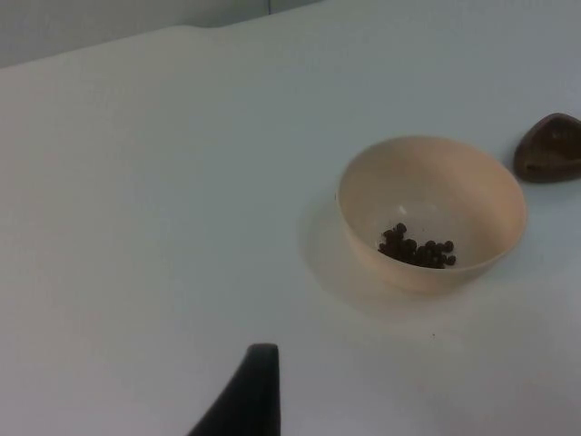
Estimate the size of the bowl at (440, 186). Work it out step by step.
True size ≈ 14.5 cm
Opposite edges: (352, 247), (507, 170)
Size in the image = √((507 - 352)² + (247 - 170)²) = 173 px
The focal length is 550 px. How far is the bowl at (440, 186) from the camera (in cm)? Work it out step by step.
Depth = focal length · true size / size in the image = 550 · 14.5 / 173 = 46.1 cm
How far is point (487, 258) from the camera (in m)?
0.46
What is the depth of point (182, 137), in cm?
58.9
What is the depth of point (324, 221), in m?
0.51
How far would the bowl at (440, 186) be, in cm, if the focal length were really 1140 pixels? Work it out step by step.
Depth = focal length · true size / size in the image = 1140 · 14.5 / 173 = 95.5 cm
